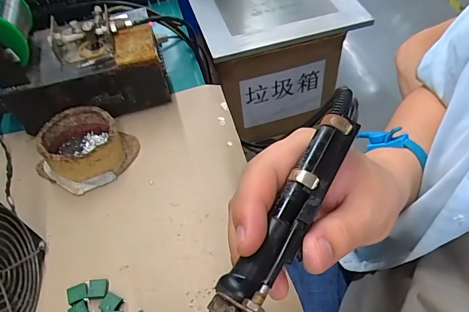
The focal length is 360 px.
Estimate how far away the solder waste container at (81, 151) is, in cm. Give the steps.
Edge pixels: (109, 114), (50, 181)
True size ≈ 10.1 cm
Apparent size = √((109 - 50)² + (181 - 114)²) = 89 px
Depth = focal length · true size / apparent size = 360 · 10.1 / 89 = 40.9 cm
